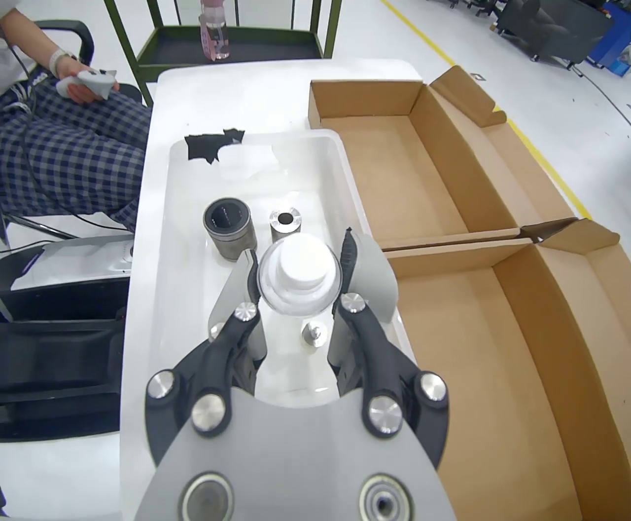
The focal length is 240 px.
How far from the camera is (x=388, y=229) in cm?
33.5

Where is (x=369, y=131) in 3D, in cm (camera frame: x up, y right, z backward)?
(21.6, 11.9, -42.7)

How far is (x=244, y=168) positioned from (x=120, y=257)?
0.441m

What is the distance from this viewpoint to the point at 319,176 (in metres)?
0.340

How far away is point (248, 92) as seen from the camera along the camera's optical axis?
0.470 metres

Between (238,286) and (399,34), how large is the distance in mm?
3005

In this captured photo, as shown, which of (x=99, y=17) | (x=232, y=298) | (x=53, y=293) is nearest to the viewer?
(x=232, y=298)

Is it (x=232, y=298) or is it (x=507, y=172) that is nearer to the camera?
(x=232, y=298)

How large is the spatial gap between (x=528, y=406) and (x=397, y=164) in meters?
0.374

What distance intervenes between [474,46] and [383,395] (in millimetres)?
3417

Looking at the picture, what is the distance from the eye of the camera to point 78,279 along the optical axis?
20.00 inches

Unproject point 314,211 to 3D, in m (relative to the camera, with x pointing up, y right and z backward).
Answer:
(0.056, 0.013, -0.347)

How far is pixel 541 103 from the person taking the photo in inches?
68.86

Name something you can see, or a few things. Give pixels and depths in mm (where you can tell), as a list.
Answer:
- dark cylinder [229,228]
- smaller steel bushing [284,225]: 295 mm
- tiny steel stud [312,334]: 243 mm

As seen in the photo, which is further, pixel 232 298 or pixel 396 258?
pixel 396 258

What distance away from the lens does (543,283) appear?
0.251m

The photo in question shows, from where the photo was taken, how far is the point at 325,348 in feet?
0.868

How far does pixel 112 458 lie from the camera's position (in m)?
0.377
